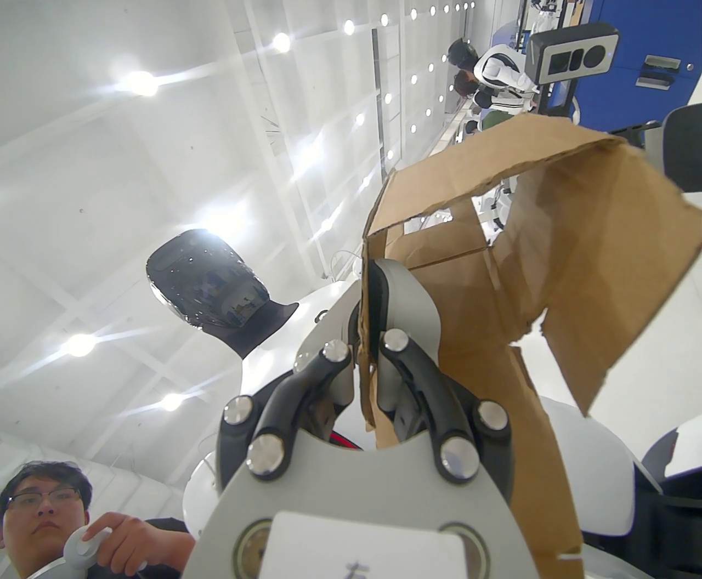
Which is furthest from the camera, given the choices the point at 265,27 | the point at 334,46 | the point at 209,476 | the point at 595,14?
the point at 334,46

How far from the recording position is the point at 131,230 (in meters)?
2.752

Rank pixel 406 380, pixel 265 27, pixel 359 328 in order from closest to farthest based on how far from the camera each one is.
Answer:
pixel 406 380, pixel 359 328, pixel 265 27

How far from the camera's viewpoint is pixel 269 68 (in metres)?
3.476

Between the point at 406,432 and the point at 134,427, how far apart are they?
464.7 cm

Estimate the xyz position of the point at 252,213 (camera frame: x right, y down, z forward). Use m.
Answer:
(-1.594, -0.939, 3.776)

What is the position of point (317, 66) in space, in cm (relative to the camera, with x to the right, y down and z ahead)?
(-72.6, -335.3, 402.5)

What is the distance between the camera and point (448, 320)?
18.3 centimetres

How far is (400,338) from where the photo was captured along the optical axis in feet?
0.282

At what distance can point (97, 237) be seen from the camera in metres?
2.535

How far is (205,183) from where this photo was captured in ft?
10.600

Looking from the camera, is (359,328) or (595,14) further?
(595,14)

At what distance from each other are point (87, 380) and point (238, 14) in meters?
4.724

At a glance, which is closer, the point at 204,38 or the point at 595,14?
the point at 595,14

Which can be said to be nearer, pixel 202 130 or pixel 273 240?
pixel 202 130

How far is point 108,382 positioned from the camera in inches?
112.36

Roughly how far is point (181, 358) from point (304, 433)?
169.38 inches

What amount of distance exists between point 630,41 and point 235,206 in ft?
12.630

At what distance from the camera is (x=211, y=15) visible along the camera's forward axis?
2790 mm

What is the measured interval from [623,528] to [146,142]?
404.1 cm

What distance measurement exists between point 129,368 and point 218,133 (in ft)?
10.251

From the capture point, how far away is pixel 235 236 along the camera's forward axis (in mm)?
3659

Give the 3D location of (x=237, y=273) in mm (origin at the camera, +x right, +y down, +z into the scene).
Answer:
(-246, -8, 513)
